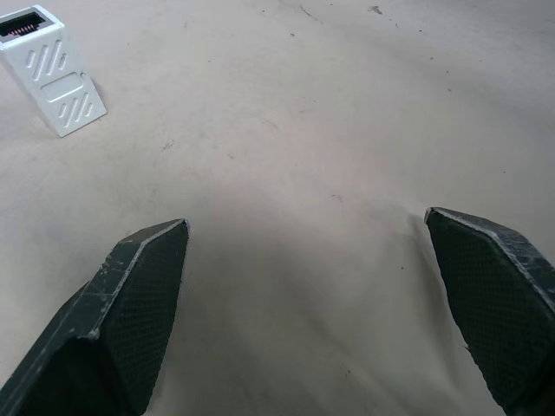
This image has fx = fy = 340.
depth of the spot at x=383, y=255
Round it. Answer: Depth: 10 centimeters.
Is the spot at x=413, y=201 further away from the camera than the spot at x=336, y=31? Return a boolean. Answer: False
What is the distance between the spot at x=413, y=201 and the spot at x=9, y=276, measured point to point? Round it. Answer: It comes to 13 centimeters.
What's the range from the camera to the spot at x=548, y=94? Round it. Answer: The spot at x=548, y=94 sits about 14 centimeters away.
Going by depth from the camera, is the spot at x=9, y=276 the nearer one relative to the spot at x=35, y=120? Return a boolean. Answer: True
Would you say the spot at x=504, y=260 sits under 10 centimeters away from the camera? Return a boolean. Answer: True
